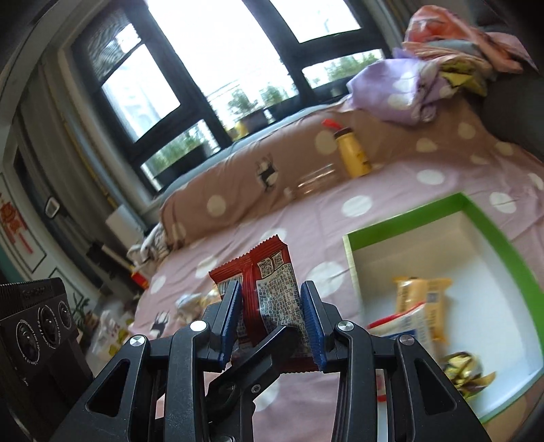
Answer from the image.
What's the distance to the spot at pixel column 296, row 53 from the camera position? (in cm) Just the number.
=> 85.9
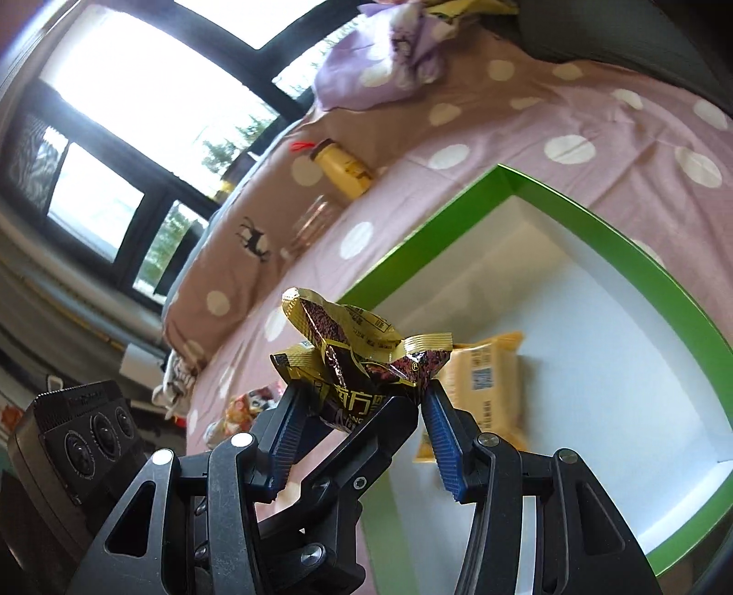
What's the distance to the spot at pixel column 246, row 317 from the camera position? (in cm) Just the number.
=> 62.3
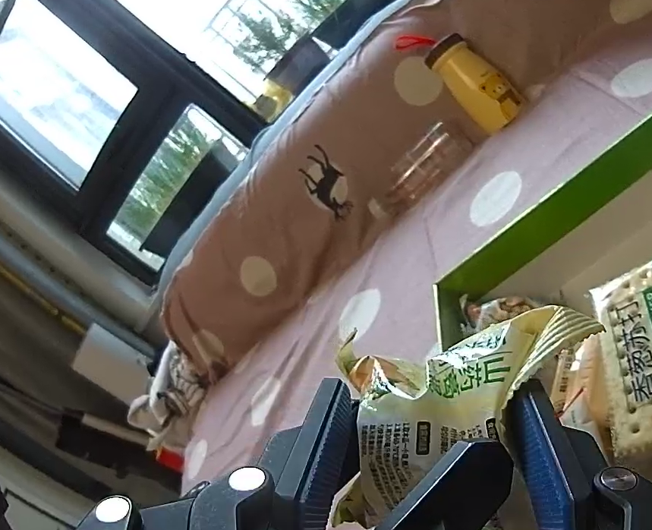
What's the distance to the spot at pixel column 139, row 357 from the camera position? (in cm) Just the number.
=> 134.1
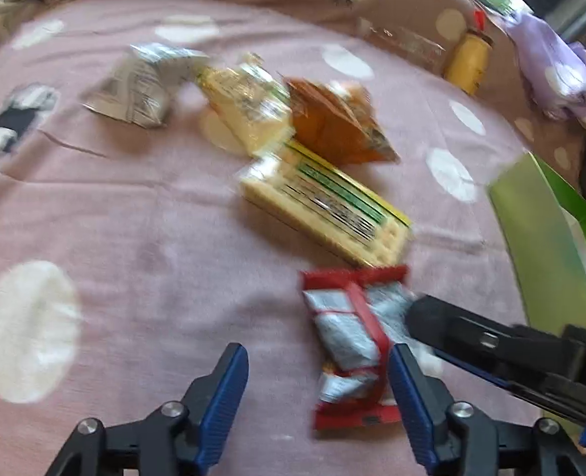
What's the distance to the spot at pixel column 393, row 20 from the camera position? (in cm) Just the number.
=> 42.4
